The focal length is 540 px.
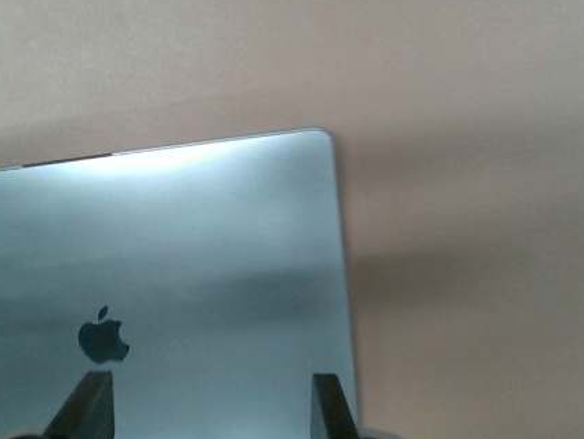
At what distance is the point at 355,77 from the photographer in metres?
0.31

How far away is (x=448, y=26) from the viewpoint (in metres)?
0.30

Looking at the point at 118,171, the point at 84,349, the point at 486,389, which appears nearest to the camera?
the point at 118,171

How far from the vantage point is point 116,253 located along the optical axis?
31.2 cm

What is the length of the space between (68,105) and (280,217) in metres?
0.14

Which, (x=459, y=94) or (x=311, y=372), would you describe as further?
(x=311, y=372)

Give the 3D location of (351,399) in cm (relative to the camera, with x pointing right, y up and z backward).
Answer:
(3.7, -11.4, -34.5)

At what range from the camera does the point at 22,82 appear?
0.29 meters

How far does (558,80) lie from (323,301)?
186 mm

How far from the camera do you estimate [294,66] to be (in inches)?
11.89

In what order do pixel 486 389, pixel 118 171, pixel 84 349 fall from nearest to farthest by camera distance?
pixel 118 171, pixel 84 349, pixel 486 389

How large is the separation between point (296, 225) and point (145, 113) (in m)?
0.11

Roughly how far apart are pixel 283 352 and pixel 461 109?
0.588ft

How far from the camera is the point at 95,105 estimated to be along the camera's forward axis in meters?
0.30

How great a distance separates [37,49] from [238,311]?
0.19 metres

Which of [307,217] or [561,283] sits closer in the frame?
[307,217]

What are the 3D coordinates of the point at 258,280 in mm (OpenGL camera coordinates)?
(-20, -36, -321)

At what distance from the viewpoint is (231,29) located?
0.969ft

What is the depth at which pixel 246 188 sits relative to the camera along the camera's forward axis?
0.31 m

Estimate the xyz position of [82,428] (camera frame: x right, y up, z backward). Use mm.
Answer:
(-51, -51, -126)

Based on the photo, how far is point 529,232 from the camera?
0.33m

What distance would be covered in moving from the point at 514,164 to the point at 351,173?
96 mm

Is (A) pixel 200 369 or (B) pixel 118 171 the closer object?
(B) pixel 118 171
